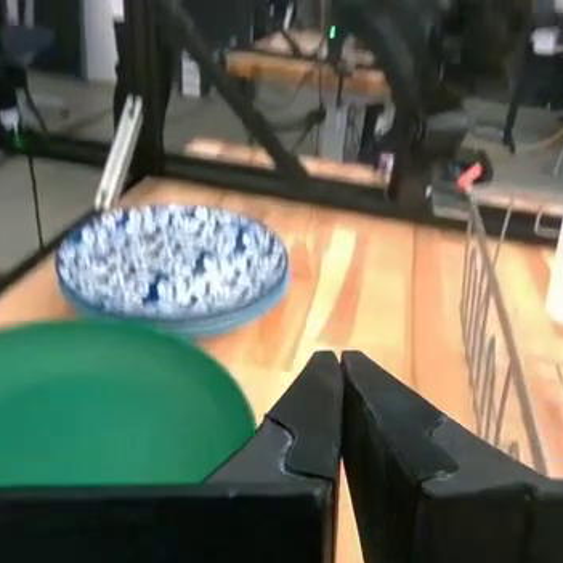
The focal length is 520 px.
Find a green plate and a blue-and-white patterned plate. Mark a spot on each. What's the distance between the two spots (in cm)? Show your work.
Green plate: at (79, 401), depth: about 36.1 cm
Blue-and-white patterned plate: at (162, 262), depth: about 50.5 cm
Difference in the image plane: about 10.5 cm
Depth difference = 50.5 - 36.1 = 14.4 cm
Total distance = sqrt(difference in the image plane^2 + depth difference^2) = sqrt(10.5^2 + 14.4^2) = 17.8 cm
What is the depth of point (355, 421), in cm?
8.5
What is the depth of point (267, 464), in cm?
6.2
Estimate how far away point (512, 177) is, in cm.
325.9
